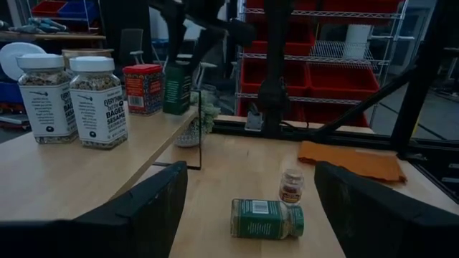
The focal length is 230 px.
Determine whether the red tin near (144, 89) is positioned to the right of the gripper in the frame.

No.

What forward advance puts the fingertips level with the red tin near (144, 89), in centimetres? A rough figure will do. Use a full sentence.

Counting only the direction the gripper points, the red tin near (144, 89) is ahead of the jaw tips by 29 centimetres.

